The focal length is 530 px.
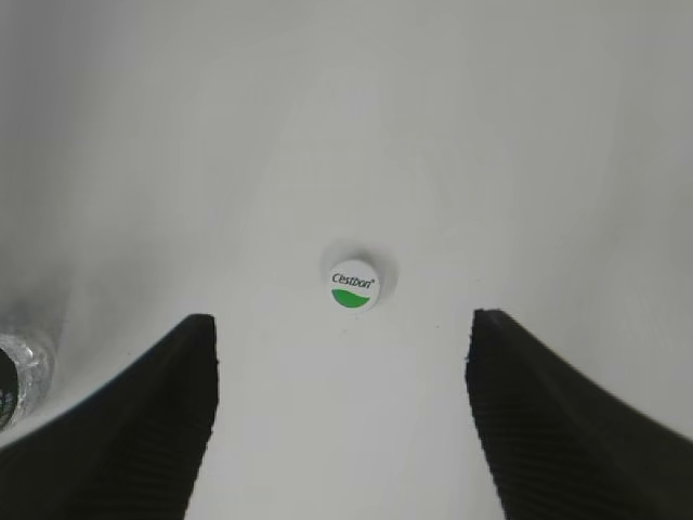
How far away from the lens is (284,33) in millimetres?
301

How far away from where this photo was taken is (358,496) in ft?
0.968

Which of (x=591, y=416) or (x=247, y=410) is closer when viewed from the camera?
(x=591, y=416)

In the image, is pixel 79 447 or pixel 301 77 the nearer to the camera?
pixel 79 447

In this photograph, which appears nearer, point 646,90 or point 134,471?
point 134,471

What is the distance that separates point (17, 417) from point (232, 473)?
0.125 metres

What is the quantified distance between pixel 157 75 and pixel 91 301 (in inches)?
5.48

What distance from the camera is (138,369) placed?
0.092m

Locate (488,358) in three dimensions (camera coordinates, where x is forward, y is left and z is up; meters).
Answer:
(0.106, -0.028, -0.024)

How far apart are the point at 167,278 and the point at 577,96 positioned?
24.8cm

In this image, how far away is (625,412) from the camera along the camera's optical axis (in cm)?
7.9

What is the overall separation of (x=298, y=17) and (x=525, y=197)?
16.1 centimetres

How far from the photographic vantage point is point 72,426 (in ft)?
0.249

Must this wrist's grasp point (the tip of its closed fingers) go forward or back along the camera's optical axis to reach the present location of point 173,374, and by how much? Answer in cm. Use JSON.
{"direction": "back", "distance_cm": 2.8}

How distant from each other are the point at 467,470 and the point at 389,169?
16.8 centimetres

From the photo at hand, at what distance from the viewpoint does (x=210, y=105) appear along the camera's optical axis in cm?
30.7

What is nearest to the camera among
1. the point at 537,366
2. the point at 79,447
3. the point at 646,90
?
the point at 79,447

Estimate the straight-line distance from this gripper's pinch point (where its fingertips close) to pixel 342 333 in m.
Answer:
0.177

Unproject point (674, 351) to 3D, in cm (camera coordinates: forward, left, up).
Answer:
(27.5, -16.7, -5.7)

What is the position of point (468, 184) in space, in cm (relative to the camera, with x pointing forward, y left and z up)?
(28.8, -6.4, 3.0)

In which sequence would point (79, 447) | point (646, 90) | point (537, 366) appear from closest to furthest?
point (79, 447), point (537, 366), point (646, 90)

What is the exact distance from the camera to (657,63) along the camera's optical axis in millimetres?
276

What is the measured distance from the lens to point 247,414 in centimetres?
30.3

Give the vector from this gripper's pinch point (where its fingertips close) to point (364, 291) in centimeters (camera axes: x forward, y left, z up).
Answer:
(16.2, -0.9, -0.3)

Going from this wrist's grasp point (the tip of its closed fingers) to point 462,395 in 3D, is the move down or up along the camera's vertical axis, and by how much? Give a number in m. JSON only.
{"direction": "down", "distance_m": 0.059}

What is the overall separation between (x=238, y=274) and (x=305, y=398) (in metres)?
0.079

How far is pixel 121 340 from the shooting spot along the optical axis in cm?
31.5
